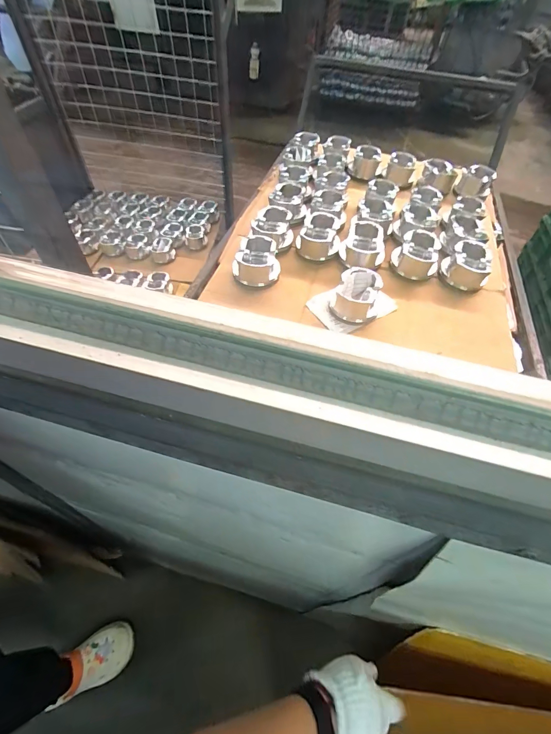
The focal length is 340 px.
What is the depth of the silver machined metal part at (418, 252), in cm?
68.4
